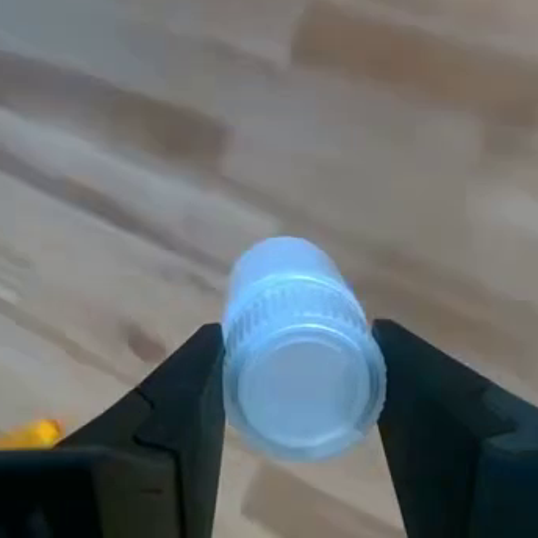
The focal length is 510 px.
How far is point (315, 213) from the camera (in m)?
0.289
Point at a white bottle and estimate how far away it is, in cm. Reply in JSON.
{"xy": [299, 365], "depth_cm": 9.1}
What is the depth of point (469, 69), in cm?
25.8
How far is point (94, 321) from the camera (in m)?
0.345
